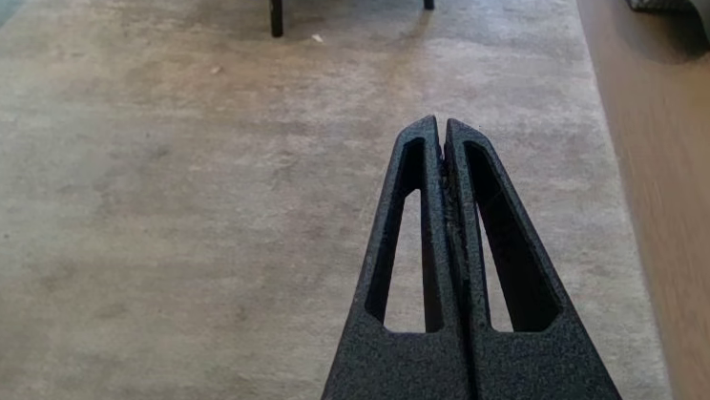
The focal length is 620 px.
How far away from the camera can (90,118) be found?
4.176 ft

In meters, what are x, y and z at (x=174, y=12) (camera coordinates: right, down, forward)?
(-0.453, -0.471, 1.558)

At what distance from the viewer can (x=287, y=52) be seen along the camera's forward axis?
1419 mm

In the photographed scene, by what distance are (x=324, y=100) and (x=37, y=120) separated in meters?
0.58

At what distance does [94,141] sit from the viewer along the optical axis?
1.22 m

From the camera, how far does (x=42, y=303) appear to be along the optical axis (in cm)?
97.0

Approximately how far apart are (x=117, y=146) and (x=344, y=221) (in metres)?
0.48

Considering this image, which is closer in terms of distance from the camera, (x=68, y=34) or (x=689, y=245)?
(x=689, y=245)

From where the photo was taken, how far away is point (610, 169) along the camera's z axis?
3.709ft

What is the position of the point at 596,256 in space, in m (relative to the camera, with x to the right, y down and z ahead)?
(0.393, 0.091, 0.989)

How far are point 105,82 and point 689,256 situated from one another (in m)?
1.20

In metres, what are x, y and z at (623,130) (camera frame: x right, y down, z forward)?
(0.537, -0.139, 1.204)

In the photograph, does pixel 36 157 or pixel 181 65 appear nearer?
pixel 36 157

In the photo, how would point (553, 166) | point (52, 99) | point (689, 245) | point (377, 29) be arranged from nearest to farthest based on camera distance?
point (689, 245) → point (553, 166) → point (52, 99) → point (377, 29)

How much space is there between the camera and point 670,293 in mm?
937

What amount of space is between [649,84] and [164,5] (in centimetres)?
118.7

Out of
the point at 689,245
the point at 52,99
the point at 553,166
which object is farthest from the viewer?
the point at 52,99

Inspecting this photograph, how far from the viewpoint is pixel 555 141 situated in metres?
1.19

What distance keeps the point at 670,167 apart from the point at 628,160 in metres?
0.08

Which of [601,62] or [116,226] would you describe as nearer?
[116,226]

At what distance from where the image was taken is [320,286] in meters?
0.97

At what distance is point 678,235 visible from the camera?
1017mm

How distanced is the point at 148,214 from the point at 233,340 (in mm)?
306
